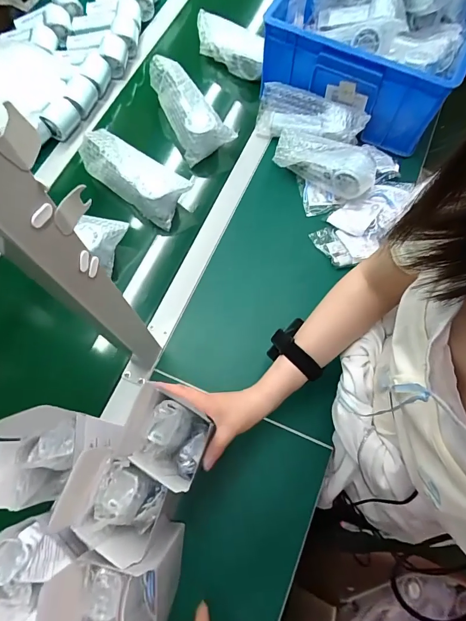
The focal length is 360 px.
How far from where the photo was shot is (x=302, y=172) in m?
0.682

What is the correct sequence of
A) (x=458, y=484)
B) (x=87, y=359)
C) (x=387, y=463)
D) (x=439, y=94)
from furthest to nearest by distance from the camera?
1. (x=87, y=359)
2. (x=439, y=94)
3. (x=387, y=463)
4. (x=458, y=484)

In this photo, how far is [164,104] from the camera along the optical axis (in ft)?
2.407

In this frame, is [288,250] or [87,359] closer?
[288,250]

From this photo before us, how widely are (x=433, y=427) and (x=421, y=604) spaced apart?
792 mm

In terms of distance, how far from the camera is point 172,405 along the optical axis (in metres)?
0.400

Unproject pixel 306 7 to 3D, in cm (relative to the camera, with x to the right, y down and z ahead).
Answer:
(14.4, -59.0, 70.7)

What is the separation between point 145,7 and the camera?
2.667 feet

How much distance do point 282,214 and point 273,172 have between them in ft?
0.304

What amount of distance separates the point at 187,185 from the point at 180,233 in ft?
0.403

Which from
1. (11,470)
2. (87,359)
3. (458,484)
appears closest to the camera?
(458,484)

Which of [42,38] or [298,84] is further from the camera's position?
[42,38]

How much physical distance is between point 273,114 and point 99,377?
707mm

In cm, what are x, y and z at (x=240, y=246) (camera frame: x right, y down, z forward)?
(1.4, -11.3, 63.7)

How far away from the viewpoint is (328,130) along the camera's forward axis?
661 mm

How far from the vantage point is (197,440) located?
1.420ft

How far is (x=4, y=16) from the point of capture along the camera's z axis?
94.7cm

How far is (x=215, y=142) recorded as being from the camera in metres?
0.690

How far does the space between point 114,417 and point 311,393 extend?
0.990ft

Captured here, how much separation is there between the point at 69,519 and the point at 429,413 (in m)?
0.310

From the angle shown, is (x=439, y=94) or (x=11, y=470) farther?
(x=439, y=94)

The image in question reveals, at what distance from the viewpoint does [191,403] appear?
0.425 meters

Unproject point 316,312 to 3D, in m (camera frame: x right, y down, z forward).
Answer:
(0.104, 0.003, 0.456)
